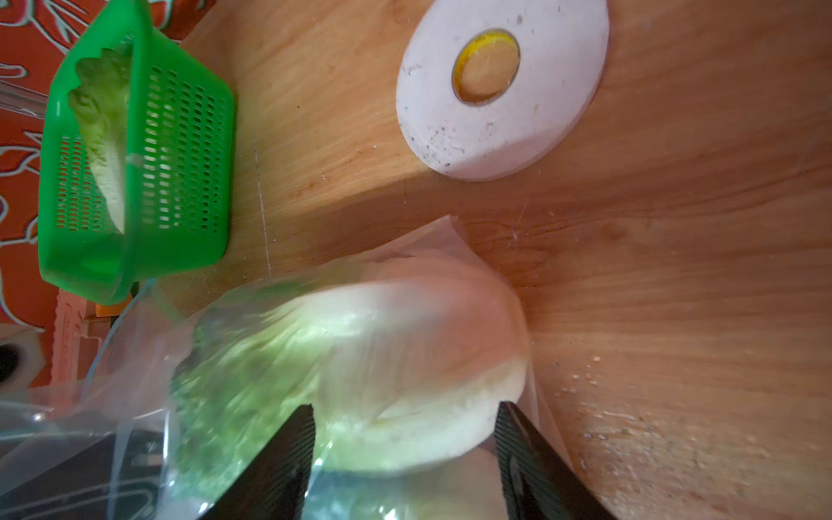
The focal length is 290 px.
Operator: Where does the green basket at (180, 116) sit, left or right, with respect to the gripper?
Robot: Left.
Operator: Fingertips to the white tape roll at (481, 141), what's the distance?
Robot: 14.4 centimetres.
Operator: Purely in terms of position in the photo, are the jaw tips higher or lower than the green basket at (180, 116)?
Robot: Lower.
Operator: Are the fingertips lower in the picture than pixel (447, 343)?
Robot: Yes.
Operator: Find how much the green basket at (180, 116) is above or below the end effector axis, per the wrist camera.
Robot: Up 7.3 centimetres.
